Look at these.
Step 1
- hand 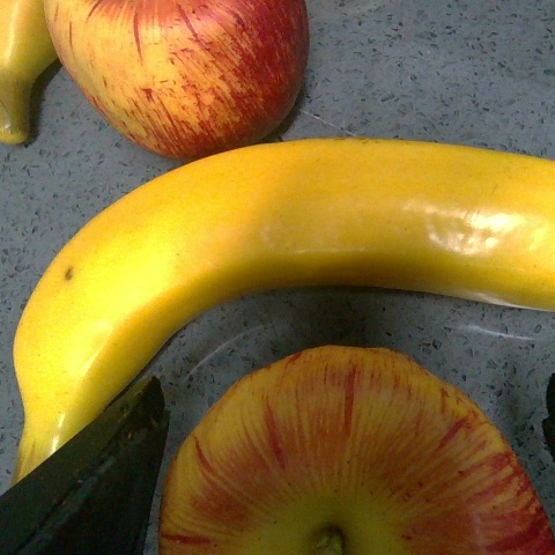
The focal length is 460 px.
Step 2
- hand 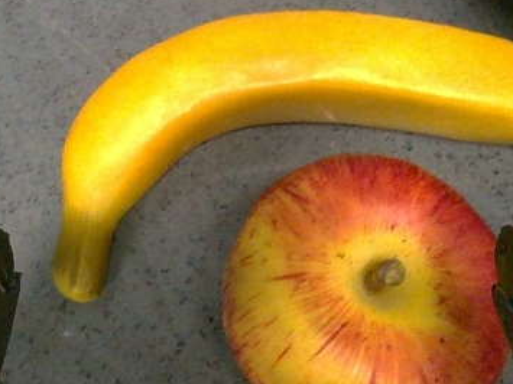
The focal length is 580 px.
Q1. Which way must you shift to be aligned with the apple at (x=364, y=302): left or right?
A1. right

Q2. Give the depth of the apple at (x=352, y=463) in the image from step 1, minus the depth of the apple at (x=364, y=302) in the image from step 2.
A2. -2.2 inches

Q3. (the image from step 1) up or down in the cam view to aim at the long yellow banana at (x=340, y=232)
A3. up

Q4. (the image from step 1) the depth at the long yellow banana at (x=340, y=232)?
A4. about 4.4 inches

